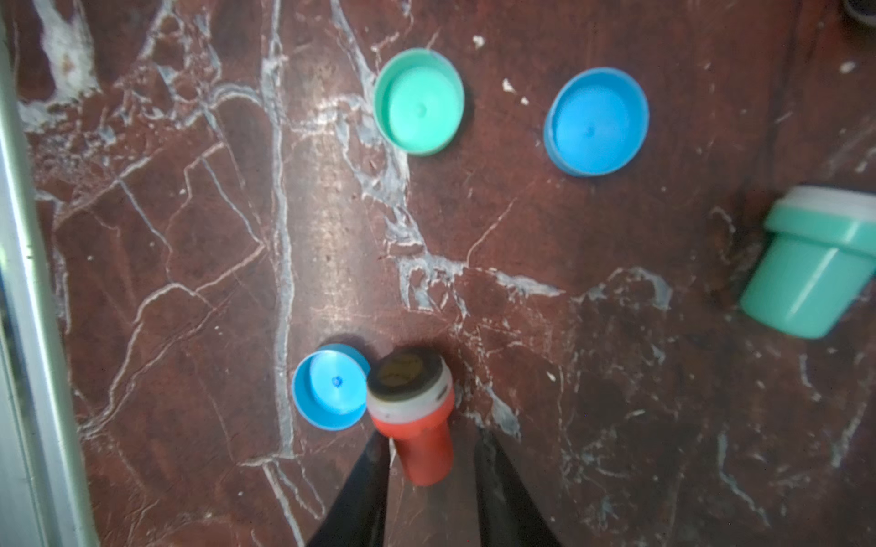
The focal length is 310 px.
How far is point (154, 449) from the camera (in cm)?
12.2
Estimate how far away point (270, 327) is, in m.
0.11
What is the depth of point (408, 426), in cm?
8.4
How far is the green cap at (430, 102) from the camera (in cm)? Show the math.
Actual span ≈ 2.8 cm
Opposite edges: (373, 102), (464, 102)
Apparent span = 464 - 373 = 91 px
Distance = focal length × actual span / apparent span = 310 × 2.8 / 91 = 9.5 cm
